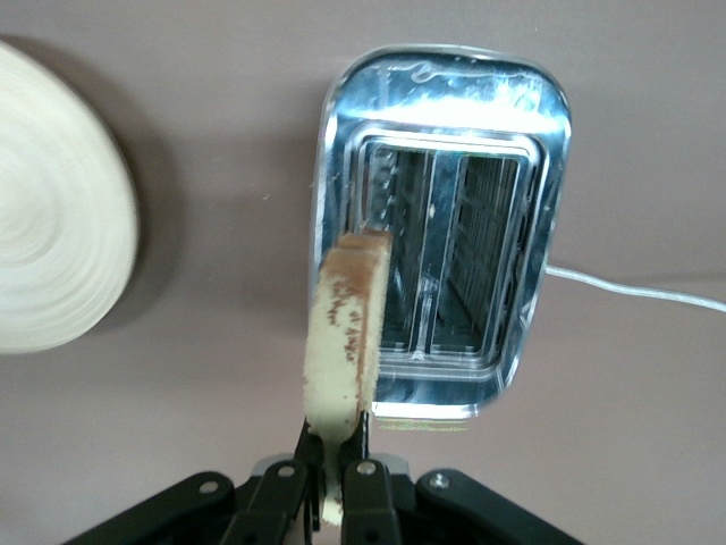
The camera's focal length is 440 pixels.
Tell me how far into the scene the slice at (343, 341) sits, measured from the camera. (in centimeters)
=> Depth: 13.0 cm.
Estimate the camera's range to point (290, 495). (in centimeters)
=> I'd estimate 10.6 cm.
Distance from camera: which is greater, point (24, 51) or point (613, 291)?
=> Point (613, 291), I'd say.
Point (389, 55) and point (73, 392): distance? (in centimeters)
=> Best guess: 52.8 cm.
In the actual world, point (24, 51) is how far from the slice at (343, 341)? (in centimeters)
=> About 46.1 cm.
